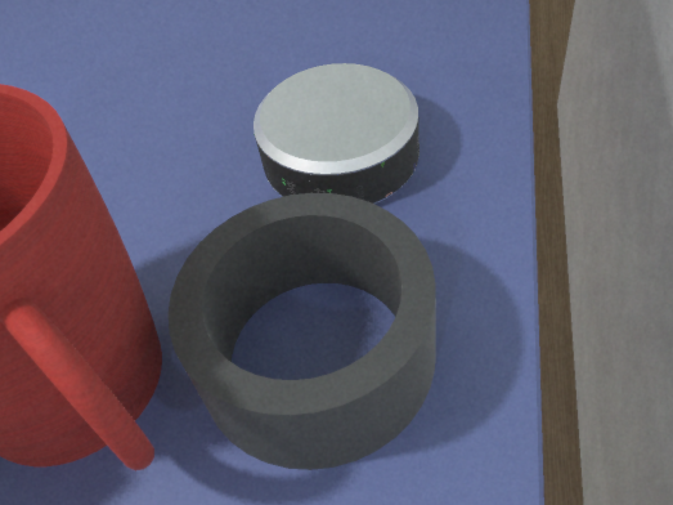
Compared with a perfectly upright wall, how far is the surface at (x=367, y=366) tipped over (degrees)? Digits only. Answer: 90
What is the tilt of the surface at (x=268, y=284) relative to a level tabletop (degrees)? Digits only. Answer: 90
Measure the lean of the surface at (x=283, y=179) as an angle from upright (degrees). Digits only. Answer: 0
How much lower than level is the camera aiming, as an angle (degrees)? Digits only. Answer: 51
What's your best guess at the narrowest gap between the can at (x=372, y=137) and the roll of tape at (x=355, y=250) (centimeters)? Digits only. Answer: 2.8
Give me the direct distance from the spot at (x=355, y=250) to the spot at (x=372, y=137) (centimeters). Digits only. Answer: 6.6
